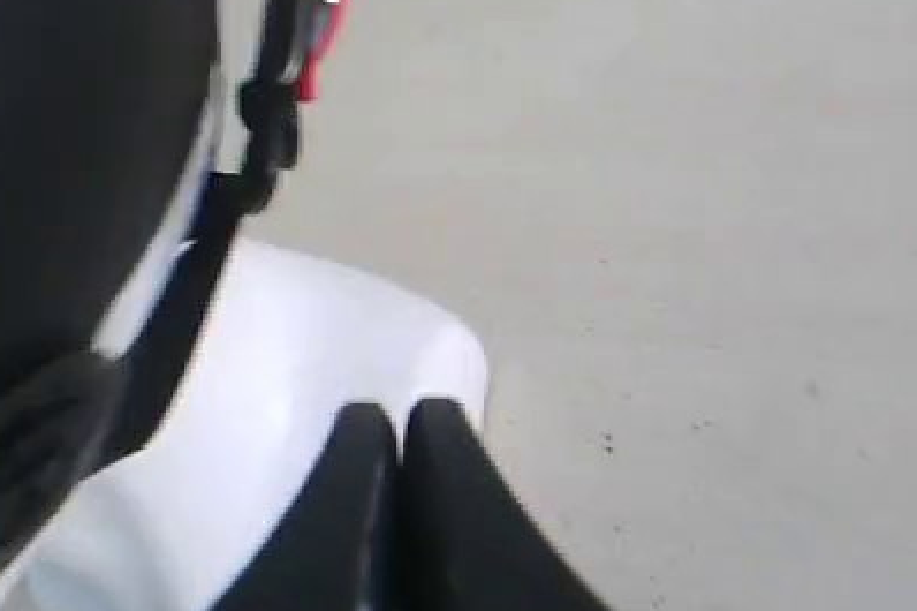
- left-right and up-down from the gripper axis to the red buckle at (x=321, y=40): left: 1.8 centimetres and up: 0.9 centimetres
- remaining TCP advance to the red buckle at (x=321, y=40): 16.2 centimetres
